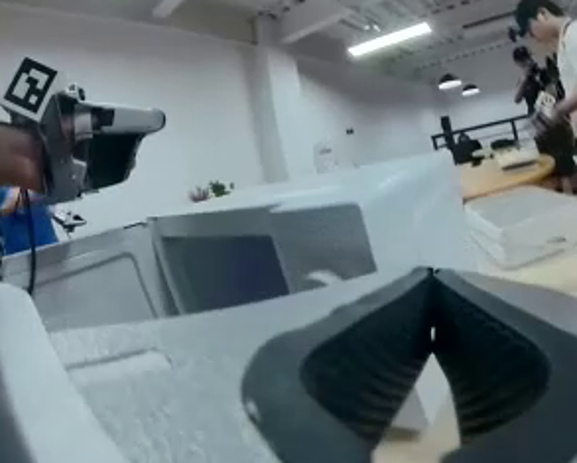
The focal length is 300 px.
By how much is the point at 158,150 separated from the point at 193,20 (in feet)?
4.18

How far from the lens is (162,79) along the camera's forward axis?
2.67 metres

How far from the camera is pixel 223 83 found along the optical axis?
120.73 inches

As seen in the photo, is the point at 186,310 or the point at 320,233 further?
the point at 186,310

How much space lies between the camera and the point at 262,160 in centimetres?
348.8

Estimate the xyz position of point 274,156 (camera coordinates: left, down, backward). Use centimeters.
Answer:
(17.9, -81.1, -343.5)

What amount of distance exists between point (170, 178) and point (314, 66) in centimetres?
243.3

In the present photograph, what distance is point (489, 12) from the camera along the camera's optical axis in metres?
2.52

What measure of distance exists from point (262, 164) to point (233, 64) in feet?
3.77

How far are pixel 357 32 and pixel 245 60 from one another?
1789 mm

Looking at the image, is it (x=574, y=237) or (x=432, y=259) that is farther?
(x=574, y=237)

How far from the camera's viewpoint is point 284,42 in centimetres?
317.7

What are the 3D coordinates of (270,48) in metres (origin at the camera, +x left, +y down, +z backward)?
(0.350, -1.999, -3.130)

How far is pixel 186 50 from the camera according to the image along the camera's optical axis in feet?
9.03

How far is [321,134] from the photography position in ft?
13.18

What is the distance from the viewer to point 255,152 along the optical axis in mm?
3412

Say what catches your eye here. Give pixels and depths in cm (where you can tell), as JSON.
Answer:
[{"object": "white box", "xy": [530, 227], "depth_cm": 39.5}, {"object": "microwave", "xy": [237, 266]}]

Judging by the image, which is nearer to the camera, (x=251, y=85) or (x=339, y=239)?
(x=339, y=239)
